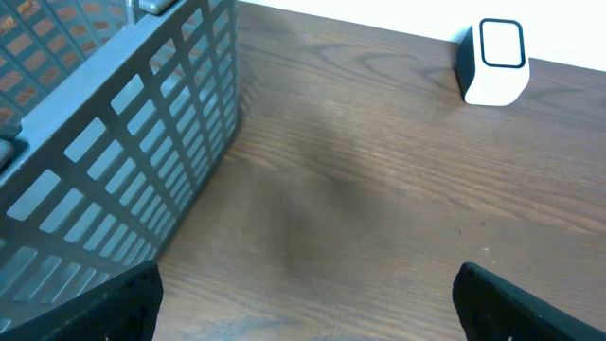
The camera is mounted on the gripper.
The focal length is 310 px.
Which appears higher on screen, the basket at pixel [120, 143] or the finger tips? the basket at pixel [120, 143]
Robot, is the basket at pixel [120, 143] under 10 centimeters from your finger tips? no
